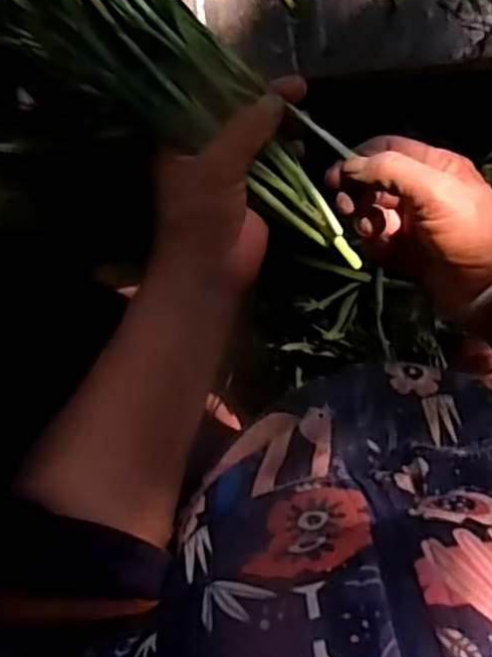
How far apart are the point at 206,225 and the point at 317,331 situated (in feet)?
0.946

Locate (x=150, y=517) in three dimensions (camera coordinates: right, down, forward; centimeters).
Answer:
(-4.5, 8.7, 35.4)

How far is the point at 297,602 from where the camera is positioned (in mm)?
207

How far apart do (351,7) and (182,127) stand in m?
0.162

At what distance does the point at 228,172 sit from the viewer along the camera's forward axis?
359 mm

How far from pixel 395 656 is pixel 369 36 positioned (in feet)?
1.256

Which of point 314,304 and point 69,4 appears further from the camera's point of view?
point 314,304

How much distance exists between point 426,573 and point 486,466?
13.0 cm

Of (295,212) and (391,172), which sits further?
(295,212)

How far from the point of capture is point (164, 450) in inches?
14.34

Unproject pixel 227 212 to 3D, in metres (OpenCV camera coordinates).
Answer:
(-0.010, -0.061, 0.365)

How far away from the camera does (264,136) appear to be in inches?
14.99

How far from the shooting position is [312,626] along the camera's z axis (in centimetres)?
19.9

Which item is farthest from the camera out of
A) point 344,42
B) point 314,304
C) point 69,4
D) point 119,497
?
point 314,304

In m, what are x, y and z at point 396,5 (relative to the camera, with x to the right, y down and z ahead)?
(0.100, -0.214, 0.446)

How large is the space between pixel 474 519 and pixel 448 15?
1.155 ft

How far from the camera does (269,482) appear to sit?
37.0 cm

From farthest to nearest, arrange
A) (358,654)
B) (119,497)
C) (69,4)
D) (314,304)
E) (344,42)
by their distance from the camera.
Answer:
(314,304)
(344,42)
(69,4)
(119,497)
(358,654)

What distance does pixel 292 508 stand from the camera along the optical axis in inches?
13.00

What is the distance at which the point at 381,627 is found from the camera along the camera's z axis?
196 mm

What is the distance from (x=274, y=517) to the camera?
0.328m

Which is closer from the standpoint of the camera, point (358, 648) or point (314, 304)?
point (358, 648)

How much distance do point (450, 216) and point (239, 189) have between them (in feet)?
0.355
